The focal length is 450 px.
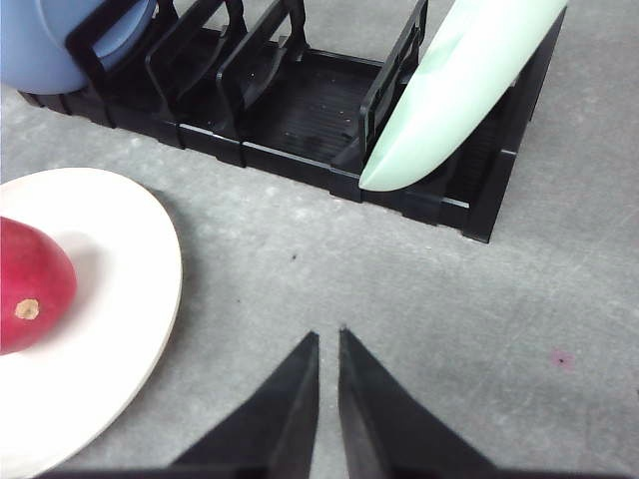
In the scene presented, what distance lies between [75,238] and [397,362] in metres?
0.233

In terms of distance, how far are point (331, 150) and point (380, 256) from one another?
91 mm

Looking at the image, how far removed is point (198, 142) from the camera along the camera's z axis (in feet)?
1.081

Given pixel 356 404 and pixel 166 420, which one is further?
pixel 166 420

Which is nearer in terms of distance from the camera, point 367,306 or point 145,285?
point 367,306

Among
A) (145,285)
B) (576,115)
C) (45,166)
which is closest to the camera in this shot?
(145,285)

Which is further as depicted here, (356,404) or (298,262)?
(298,262)

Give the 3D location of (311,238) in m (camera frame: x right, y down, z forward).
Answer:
(-0.011, 0.000, 0.290)

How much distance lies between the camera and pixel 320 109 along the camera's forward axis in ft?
1.124

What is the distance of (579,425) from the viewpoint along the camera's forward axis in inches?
8.53

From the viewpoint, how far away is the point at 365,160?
0.282 m

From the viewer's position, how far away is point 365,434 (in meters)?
0.080

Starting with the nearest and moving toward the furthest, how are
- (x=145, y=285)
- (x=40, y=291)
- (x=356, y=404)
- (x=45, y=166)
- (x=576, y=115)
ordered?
1. (x=356, y=404)
2. (x=40, y=291)
3. (x=145, y=285)
4. (x=576, y=115)
5. (x=45, y=166)

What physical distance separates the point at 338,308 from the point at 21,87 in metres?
0.280

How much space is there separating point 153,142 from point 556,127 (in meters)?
0.295

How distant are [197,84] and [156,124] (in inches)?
1.68

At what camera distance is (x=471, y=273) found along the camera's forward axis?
0.864 feet

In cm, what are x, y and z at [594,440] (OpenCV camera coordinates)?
(12.5, 9.5, 21.3)

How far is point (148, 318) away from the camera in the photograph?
0.263 m

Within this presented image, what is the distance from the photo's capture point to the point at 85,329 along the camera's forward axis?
0.275m

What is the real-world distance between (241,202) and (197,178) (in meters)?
0.043

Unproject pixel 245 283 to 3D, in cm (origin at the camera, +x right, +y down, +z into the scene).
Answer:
(-5.1, 2.8, 27.8)

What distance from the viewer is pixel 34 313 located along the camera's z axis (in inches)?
9.40
